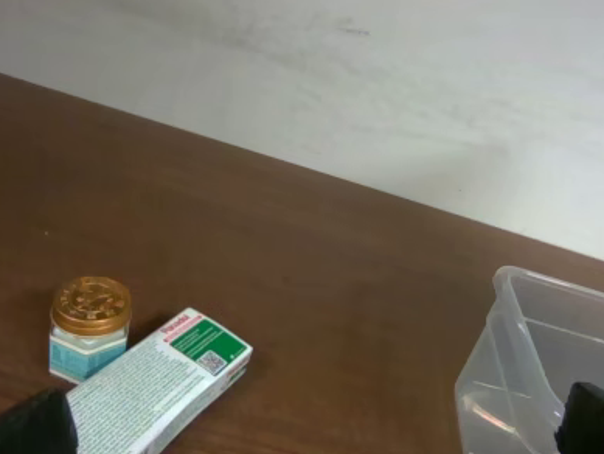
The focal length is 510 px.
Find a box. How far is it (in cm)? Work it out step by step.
Location: (137, 403)
Edge pixels: (105, 368), (173, 437)
Apparent span = √((173 - 105)² + (437 - 368)²) = 97 px
Actual span ≈ 5.0 cm
Distance = focal length × actual span / apparent span = 510 × 5.0 / 97 = 26.3 cm
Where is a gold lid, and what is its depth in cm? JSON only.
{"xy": [92, 303], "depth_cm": 26.6}
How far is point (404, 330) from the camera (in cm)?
41.0
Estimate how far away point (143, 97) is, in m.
0.622
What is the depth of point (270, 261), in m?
0.439
